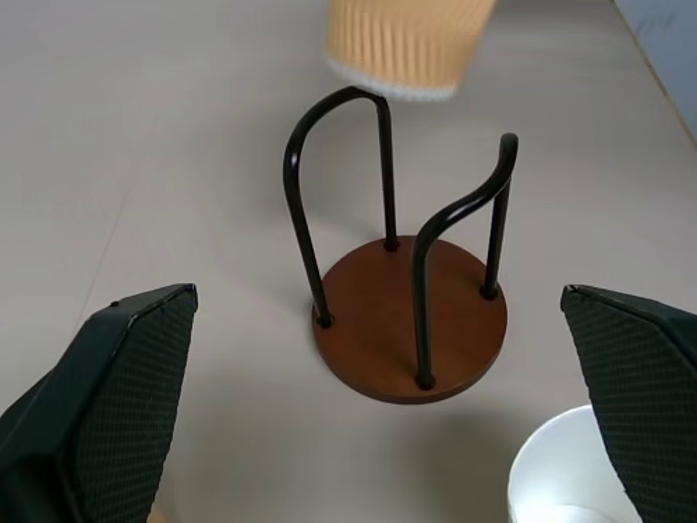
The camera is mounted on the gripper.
Input: i need the depth for point 101,214
In cm, please. Format: JSON
Output: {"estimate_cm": 37.8}
Input: i need the depth for point 130,278
In cm, please. Format: JSON
Output: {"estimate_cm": 33.7}
Input: i need the depth for point 303,427
In cm, please. Format: JSON
Output: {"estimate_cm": 26.7}
Input: i need the depth for point 346,520
In cm, please. Format: JSON
Output: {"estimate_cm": 23.8}
Input: i need the depth for point 672,508
In cm, please. Format: JSON
Output: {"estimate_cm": 7.5}
